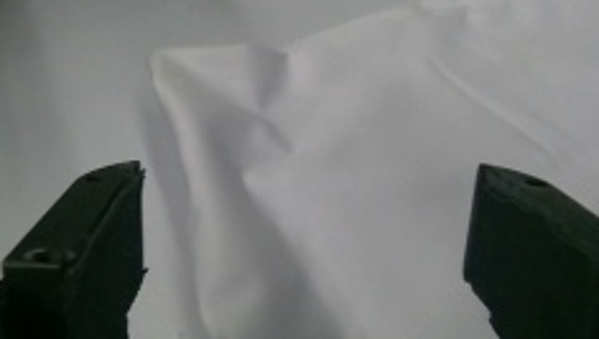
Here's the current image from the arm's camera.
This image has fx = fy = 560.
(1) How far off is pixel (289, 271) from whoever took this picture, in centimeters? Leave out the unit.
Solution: 15.8
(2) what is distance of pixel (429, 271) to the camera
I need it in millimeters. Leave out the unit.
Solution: 159
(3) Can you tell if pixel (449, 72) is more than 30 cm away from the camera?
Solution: No.
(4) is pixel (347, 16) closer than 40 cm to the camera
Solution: Yes.
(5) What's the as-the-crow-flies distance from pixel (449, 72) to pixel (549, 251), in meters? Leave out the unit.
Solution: 0.134
